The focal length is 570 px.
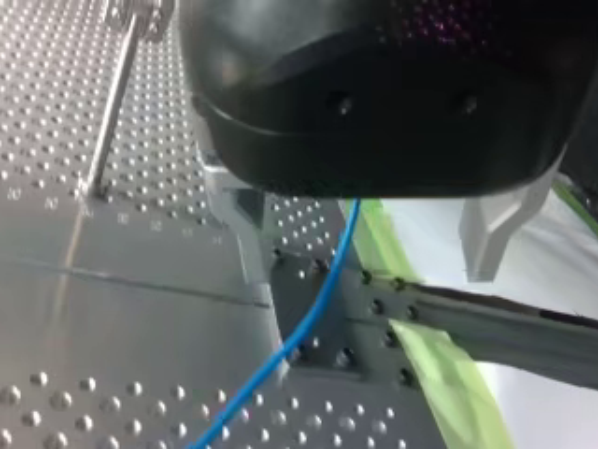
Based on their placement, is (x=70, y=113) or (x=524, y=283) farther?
(x=524, y=283)

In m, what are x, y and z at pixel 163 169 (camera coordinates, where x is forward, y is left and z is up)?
(0.417, 0.097, 0.040)

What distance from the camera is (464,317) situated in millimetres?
434

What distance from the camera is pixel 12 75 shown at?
1.414 ft

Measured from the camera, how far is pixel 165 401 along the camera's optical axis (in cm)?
26.4

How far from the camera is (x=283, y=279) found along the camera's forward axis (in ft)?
1.20

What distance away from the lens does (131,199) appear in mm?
374

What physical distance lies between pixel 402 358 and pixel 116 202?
207mm

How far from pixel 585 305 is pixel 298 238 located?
0.31m

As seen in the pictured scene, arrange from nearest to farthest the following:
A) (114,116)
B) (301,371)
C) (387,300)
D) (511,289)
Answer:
1. (301,371)
2. (114,116)
3. (387,300)
4. (511,289)

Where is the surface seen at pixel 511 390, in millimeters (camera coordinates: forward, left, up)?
(373, -142, -111)

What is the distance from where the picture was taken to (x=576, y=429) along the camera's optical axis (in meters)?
0.38

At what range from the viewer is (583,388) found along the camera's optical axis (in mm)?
421

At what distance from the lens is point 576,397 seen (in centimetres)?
40.4

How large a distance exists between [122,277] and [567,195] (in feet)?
2.33

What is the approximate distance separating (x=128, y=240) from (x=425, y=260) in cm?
24.6

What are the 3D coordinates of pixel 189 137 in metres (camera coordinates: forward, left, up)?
(0.469, 0.089, 0.071)

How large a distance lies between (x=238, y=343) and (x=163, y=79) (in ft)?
1.03

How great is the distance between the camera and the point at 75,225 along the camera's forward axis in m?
0.33

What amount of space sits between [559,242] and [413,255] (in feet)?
0.90

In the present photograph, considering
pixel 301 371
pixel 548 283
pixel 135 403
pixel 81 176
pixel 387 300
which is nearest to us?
pixel 135 403
